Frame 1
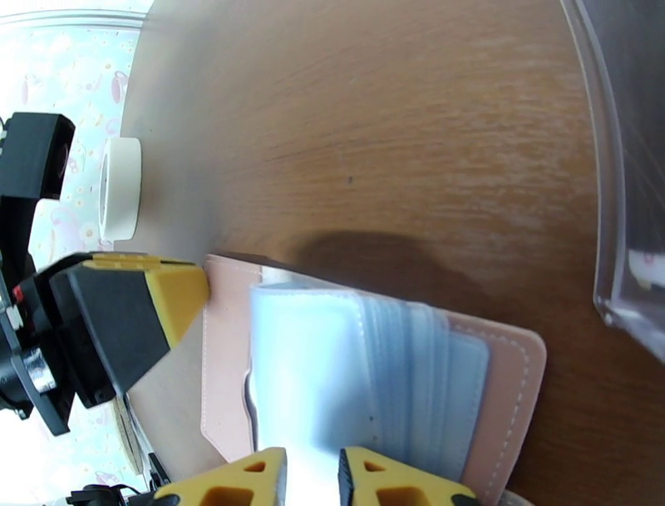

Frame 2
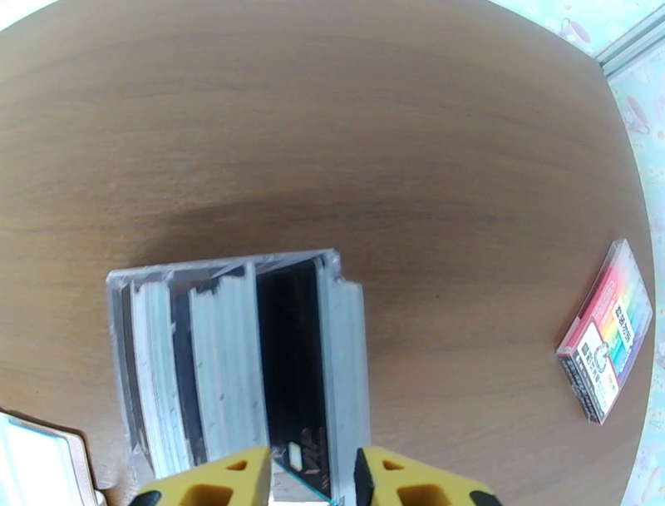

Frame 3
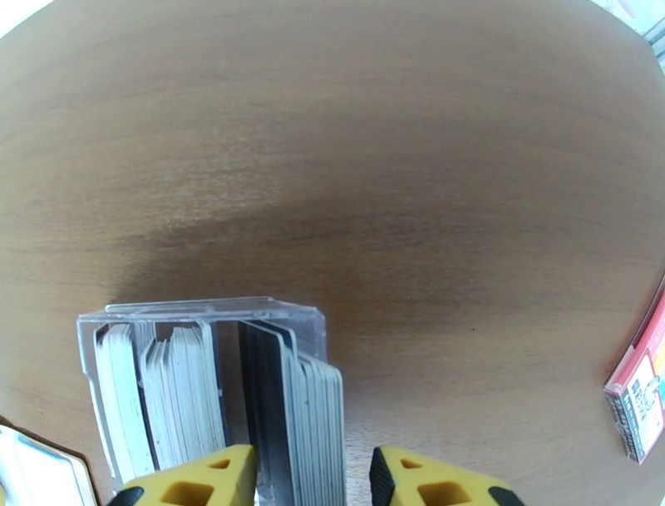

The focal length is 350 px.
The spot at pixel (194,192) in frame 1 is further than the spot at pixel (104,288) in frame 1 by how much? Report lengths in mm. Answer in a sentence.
From the viewpoint, the spot at pixel (194,192) in frame 1 is farther than the spot at pixel (104,288) in frame 1 by approximately 68mm.

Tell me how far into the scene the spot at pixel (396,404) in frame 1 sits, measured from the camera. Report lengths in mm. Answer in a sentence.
Along the camera's viewing axis, the spot at pixel (396,404) in frame 1 is 82mm out.

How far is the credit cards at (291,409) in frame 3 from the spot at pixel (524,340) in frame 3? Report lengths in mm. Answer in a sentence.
distance from the credit cards at (291,409) in frame 3 to the spot at pixel (524,340) in frame 3 is roughly 135mm

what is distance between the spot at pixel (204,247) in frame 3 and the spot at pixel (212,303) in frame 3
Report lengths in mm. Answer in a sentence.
Taking depth into account, the spot at pixel (204,247) in frame 3 and the spot at pixel (212,303) in frame 3 are 27mm apart.

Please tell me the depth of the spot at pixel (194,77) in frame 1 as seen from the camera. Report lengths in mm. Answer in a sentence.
From the lens, the spot at pixel (194,77) in frame 1 is about 188mm away.

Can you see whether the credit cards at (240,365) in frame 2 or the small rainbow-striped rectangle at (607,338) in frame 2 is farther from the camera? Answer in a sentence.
Looking at the credit cards at (240,365) in frame 2 and the small rainbow-striped rectangle at (607,338) in frame 2, the one further back is the small rainbow-striped rectangle.

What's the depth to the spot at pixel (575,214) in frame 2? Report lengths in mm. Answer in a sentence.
The spot at pixel (575,214) in frame 2 is at a depth of 230mm.

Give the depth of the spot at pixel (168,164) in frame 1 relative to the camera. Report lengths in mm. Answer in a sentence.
Seen from the camera, the spot at pixel (168,164) in frame 1 lies at a depth of 227mm.

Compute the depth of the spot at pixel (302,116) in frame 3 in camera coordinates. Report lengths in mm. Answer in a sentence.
The spot at pixel (302,116) in frame 3 sits 161mm from the camera.

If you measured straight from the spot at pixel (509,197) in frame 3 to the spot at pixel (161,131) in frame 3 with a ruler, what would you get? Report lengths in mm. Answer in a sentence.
As the crow flies, the spot at pixel (509,197) in frame 3 to the spot at pixel (161,131) in frame 3 is 188mm.

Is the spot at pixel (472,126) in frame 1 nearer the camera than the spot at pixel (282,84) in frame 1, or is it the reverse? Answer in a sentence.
Of the spot at pixel (472,126) in frame 1 and the spot at pixel (282,84) in frame 1, the shallower in depth is the spot at pixel (472,126) in frame 1.

